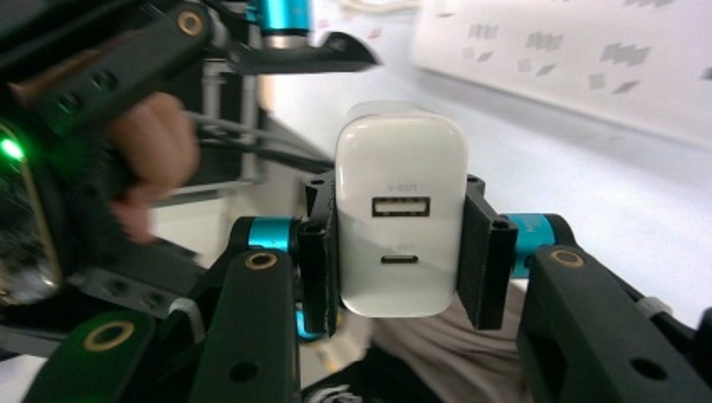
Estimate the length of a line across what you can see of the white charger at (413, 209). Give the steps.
True span ≈ 3.1 cm
Opposite edges: (338, 209), (462, 209)
Span in pixels = 462 - 338 = 124 px
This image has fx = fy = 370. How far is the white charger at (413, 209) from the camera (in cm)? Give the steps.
Depth = focal length · true span / span in pixels = 370 · 3.1 / 124 = 9.2 cm
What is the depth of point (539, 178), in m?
0.247
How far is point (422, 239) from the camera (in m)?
0.095
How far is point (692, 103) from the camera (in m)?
0.160
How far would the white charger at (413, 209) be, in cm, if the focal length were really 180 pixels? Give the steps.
Depth = focal length · true span / span in pixels = 180 · 3.1 / 124 = 4.5 cm
